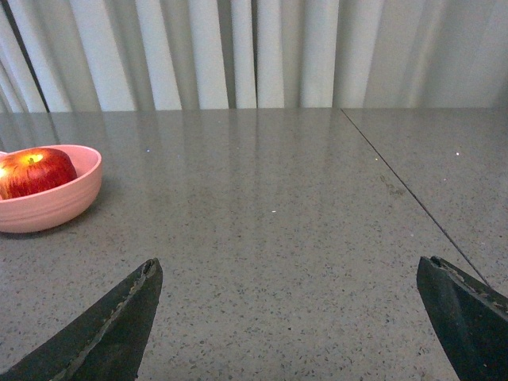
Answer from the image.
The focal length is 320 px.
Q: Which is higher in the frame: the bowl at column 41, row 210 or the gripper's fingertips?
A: The bowl at column 41, row 210 is higher in the frame.
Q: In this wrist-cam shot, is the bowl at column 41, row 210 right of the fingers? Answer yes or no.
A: No
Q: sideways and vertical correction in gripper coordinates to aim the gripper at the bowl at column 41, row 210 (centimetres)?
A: The in-plane displacement from the gripper axis to the bowl at column 41, row 210 amounts to 19.8 centimetres to the left and 8.3 centimetres down.
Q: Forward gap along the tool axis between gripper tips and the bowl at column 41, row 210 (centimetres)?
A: 15.8 centimetres along the approach axis.
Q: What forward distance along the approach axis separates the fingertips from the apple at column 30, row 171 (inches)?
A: Approximately 7.8 inches.
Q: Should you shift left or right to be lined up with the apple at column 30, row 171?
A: I'd say left.
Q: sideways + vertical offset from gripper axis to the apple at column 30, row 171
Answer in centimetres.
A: It's 22.5 centimetres to the left and 6.3 centimetres down.
